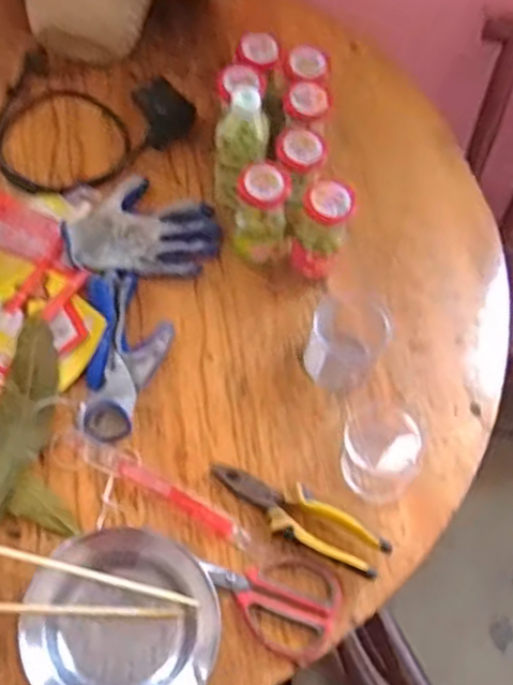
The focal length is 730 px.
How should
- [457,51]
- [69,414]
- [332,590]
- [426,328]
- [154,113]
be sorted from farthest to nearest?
1. [457,51]
2. [154,113]
3. [426,328]
4. [69,414]
5. [332,590]

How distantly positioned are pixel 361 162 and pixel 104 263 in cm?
38.1

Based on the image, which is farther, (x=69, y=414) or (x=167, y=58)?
(x=167, y=58)

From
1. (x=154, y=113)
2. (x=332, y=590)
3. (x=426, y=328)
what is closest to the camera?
(x=332, y=590)

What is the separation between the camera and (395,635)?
3.281ft

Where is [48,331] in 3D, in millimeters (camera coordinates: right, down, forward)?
(-244, -12, 850)

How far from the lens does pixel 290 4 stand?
3.592ft

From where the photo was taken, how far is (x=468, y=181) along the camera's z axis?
1.003 metres

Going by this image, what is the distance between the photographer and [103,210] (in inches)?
36.63

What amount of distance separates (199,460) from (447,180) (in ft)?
1.669

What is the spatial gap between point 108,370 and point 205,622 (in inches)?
11.78

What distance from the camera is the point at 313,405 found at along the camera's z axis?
84.3 centimetres

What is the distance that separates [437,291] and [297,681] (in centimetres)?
73.8

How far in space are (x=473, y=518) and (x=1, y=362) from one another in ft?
3.177

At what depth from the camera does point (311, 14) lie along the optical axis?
1108mm

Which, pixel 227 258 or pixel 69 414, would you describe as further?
pixel 227 258

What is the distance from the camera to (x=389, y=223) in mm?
980

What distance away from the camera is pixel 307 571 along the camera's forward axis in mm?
737

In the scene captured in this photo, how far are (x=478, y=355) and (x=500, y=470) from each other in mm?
717

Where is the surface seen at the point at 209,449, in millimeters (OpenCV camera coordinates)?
(-53, 119, 806)

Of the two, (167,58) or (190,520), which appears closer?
(190,520)

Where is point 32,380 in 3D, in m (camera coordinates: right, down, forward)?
(-0.255, 0.043, 0.818)

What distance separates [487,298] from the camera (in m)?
0.927
